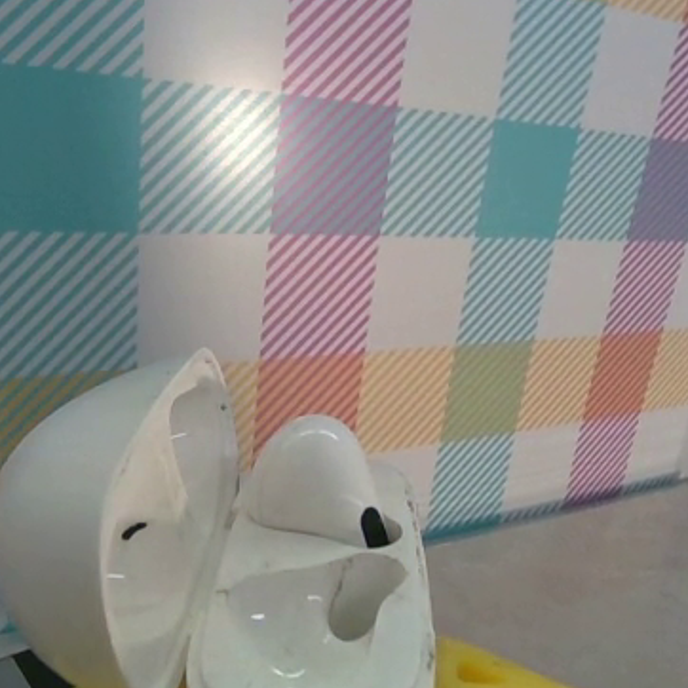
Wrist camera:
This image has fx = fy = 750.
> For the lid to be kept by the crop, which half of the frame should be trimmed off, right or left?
Right.
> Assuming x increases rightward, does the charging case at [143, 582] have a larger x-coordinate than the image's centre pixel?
No.
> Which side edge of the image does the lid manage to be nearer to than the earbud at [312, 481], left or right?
Left.
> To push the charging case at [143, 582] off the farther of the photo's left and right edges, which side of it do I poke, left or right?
Left.
